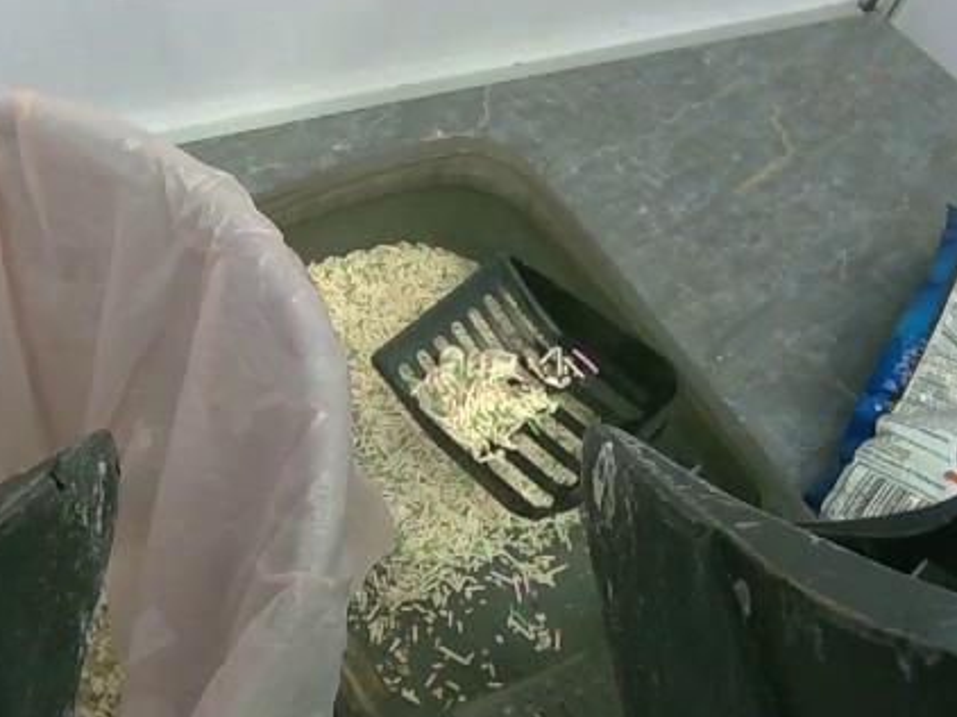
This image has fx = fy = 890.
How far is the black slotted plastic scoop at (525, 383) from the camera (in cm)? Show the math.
Actual size ≈ 9.6 cm
Endpoints: (450, 452), (601, 315)
Size in the image = √((601 - 450)² + (452 - 315)²) = 204 px
Depth = focal length · actual size / size in the image = 890 · 9.6 / 204 = 41.9 cm
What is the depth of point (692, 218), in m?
0.646
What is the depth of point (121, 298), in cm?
27.1
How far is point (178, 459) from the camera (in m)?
0.252
